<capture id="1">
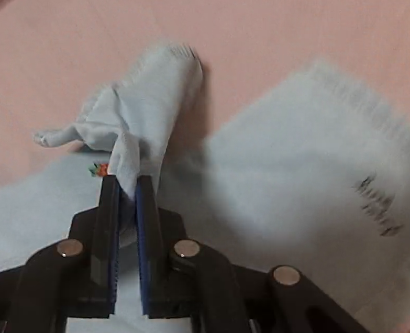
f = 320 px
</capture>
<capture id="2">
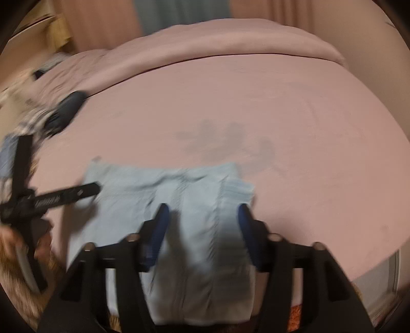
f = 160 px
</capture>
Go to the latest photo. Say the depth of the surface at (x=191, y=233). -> Approximately 144 millimeters.
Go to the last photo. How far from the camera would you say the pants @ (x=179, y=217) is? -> Approximately 154 millimeters.
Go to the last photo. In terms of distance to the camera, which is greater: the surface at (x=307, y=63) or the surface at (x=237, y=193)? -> It's the surface at (x=307, y=63).
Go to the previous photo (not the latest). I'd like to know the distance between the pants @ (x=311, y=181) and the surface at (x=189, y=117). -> Somewhere around 104 millimeters.
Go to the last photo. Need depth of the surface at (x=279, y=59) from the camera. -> Roughly 383 millimeters.
